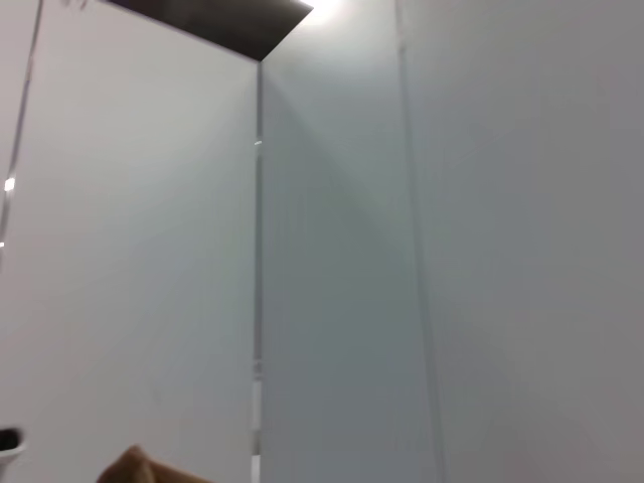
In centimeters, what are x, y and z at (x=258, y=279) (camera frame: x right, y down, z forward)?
(-12.9, 6.6, 111.0)

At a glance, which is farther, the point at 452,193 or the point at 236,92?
the point at 236,92

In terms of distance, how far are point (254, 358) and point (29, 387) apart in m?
0.353

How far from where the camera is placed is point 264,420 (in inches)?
40.20

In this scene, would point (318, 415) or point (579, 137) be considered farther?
point (318, 415)

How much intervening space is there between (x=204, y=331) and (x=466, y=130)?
1.821 ft

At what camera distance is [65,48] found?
3.321ft

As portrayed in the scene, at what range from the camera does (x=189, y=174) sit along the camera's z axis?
3.554ft

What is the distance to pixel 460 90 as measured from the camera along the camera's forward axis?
0.744 m

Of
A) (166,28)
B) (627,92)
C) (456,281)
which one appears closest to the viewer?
(627,92)

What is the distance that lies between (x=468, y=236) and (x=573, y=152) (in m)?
0.149

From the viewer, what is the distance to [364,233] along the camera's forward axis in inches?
33.93

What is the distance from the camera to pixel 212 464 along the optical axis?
0.985 meters

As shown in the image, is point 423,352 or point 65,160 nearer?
point 423,352

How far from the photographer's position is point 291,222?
1.047m

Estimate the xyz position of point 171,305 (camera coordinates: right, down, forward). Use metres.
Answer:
(-0.258, 0.103, 1.003)

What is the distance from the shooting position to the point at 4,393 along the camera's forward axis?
84.1 centimetres

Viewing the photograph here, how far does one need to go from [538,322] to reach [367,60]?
501mm

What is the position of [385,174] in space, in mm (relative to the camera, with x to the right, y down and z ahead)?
(79, -95, 842)

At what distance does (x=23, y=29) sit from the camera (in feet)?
3.205

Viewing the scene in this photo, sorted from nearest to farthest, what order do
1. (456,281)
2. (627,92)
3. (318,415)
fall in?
1. (627,92)
2. (456,281)
3. (318,415)

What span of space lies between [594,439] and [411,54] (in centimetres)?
53.6

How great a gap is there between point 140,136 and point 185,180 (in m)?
0.105
